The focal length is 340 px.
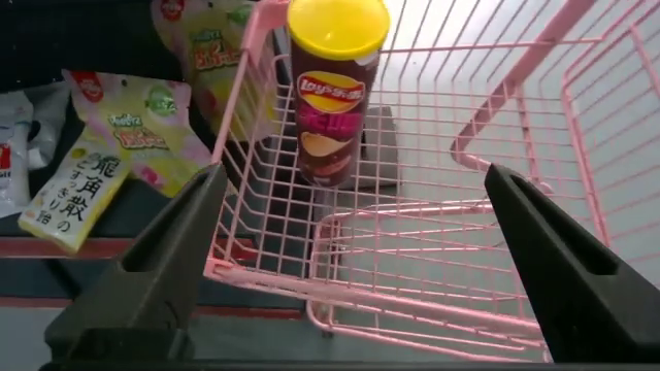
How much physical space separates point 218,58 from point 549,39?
42.7 cm

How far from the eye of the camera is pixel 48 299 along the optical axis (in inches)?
35.36

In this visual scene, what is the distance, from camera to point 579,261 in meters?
0.082

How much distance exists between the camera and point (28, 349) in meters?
0.925

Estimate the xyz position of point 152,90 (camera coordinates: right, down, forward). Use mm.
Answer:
(-195, -106, 372)

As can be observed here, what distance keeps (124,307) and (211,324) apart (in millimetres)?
973

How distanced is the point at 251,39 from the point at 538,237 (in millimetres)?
343

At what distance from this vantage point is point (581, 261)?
3.22 inches

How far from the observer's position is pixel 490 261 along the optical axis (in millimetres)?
906

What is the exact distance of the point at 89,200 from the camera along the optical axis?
509 mm

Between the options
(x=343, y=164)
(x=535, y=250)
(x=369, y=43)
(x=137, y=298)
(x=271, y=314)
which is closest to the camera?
(x=137, y=298)

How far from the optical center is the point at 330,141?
314 millimetres

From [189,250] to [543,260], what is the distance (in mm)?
91

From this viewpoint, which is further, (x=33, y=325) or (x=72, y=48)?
(x=33, y=325)

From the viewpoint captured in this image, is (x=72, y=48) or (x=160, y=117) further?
(x=72, y=48)

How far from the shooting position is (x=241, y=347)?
897 mm

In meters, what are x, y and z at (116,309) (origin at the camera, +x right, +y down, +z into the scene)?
(-0.041, 0.024, 0.065)
